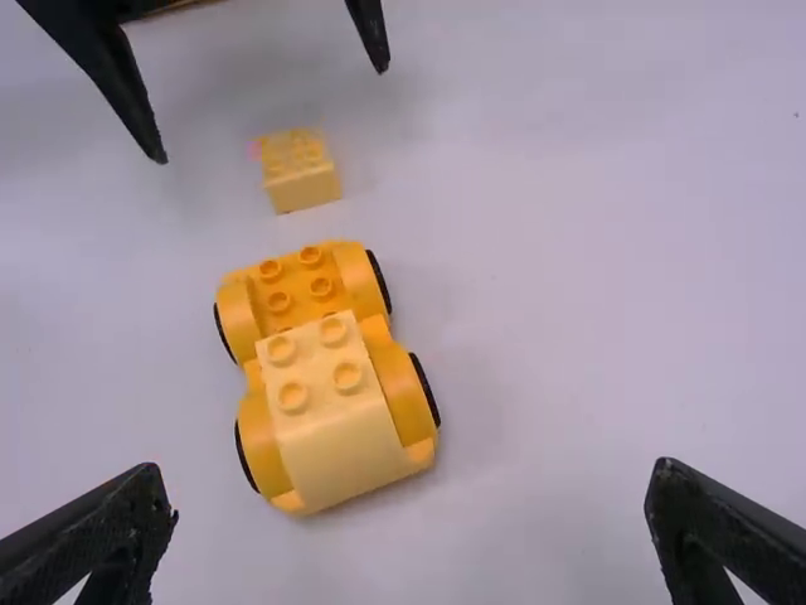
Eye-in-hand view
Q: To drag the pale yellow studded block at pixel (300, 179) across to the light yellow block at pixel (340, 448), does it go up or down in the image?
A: Down.
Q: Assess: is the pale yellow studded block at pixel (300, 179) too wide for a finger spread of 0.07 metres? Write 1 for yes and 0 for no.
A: 0
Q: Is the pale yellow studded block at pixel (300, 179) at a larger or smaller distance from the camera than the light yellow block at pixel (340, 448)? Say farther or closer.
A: Farther.
